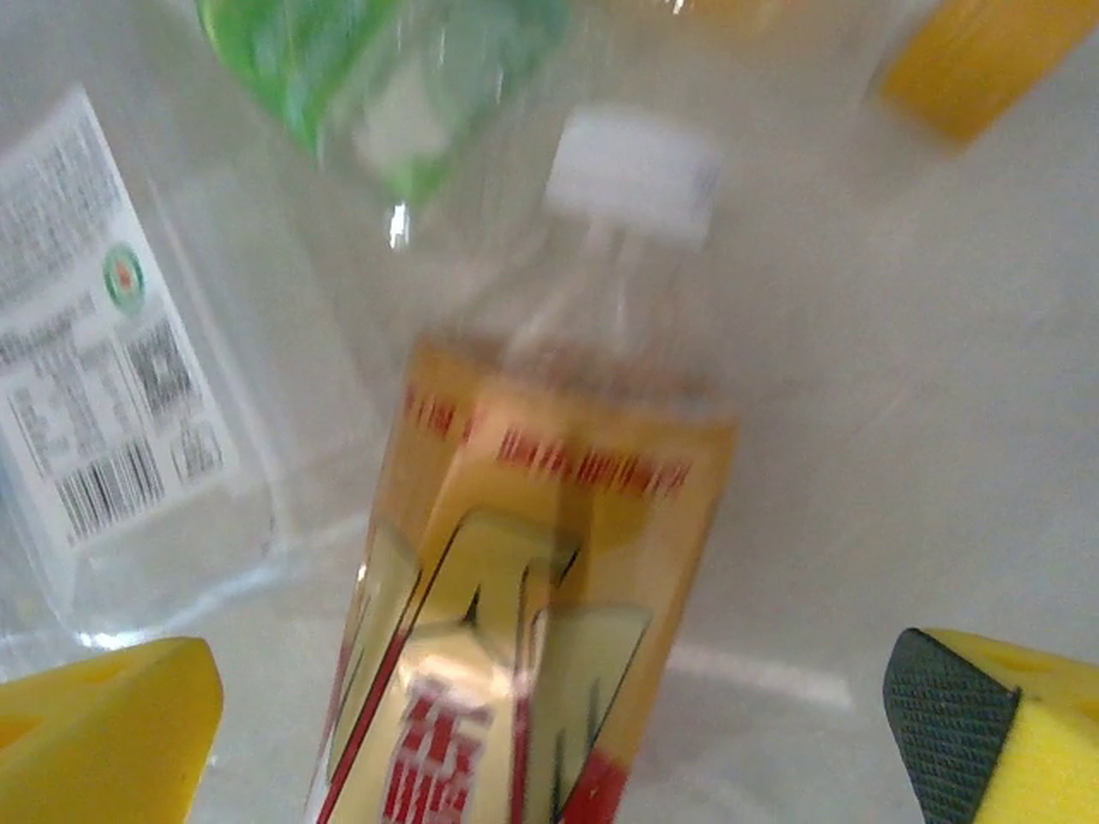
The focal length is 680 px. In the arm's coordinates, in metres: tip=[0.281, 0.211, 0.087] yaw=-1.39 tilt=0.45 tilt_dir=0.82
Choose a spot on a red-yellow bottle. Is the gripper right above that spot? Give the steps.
Red-yellow bottle: pixel (533, 601)
Spot straight below the gripper: (577, 626)
Offset right in the image ≈ -0.006 m
Offset up in the image ≈ 0.004 m
Image right, in the arm's axes = (cos(yaw), sin(yaw)) = (cos(-1.39), sin(-1.39)) = (0.180, -0.984)
Image up, in the arm's axes = (-sin(yaw), cos(yaw)) = (0.984, 0.180)
Move = offset right × image right + offset up × image up = -0.006 × (0.180, -0.984) + 0.004 × (0.984, 0.180) = (0.003, 0.007) m
Target = tip + move = (0.281, 0.211) + (0.003, 0.007) = (0.284, 0.218) m
Distance to move = √(0.003² + 0.007²) = 0.008 m
Lined up (within 0.02 m)? 0.008 < 0.02, so yes
